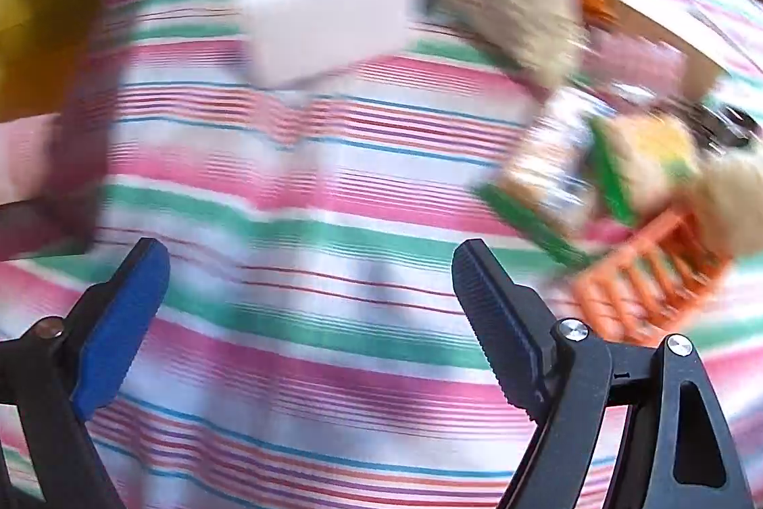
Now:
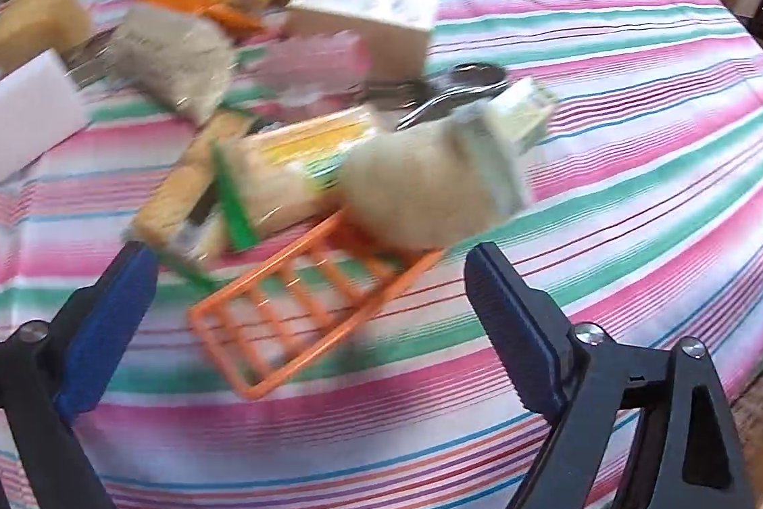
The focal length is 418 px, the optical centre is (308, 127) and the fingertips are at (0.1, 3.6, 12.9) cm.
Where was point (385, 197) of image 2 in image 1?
[738, 205]
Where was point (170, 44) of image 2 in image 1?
out of view
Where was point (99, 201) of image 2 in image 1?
[428, 140]
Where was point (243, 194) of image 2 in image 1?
[628, 173]
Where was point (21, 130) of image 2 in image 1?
[339, 32]
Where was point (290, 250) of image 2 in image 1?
[655, 235]
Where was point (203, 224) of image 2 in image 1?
[575, 193]
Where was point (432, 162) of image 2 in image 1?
out of view
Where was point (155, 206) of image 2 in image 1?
[519, 162]
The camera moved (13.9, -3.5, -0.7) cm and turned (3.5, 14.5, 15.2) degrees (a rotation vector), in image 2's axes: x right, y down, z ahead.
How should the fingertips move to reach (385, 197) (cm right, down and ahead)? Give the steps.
Match in image 1: (738, 205)
Lens distortion: too large to triangulate
Depth by eye ≈ 17.3 cm
Right of the camera = (x - centre x) * depth / focal length = (385 - 308) * 17.3 / 418 = 3.2 cm
Down from the camera = (y - centre y) * depth / focal length = (197 - 127) * 17.3 / 418 = 2.9 cm
From the fingertips = (right, down, depth) - fingertips = (3.2, 2.9, 17.3) - (0.1, 3.6, 12.9) = (3.1, -0.7, 4.4) cm
Would the fingertips close on that exact spot? no
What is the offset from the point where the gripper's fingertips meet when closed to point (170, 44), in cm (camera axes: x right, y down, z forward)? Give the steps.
Match in image 1: out of view, so can't triangulate
Depth by eye ≈ 24.5 cm
Right of the camera ≈ -8.5 cm
Down from the camera ≈ -5.1 cm
From the fingertips = (right, down, depth) - fingertips = (-8.5, -5.1, 24.5) - (0.1, 3.6, 12.9) = (-8.6, -8.7, 11.6) cm
Would the fingertips close on that exact spot? no
